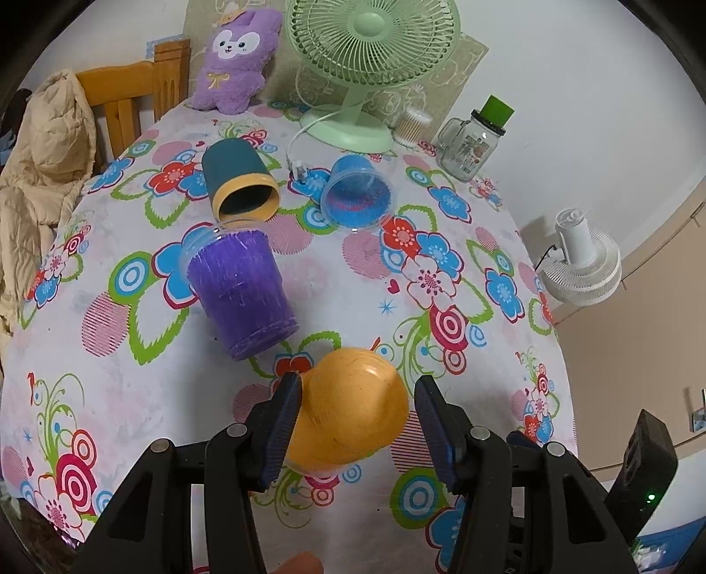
Input: Find the real distance, not the image one, between pixel (140, 436) and pixel (167, 131). (Unit: inches) Leave out the unit.
Output: 17.3
Input: From the camera's viewpoint, is pixel (213, 356) closer in than pixel (336, 145)?
Output: yes
Input: Distance of pixel (525, 241) relative to pixel (213, 356)? (Unit: inches) Leave out the unit.
Output: 38.4
Input: I want to know how far pixel (200, 250) is from the camera. (Unit: inches) Leave out the unit.
Output: 6.0
Input: Would pixel (525, 241) be more than 70 in from the camera in this shot?
Output: no
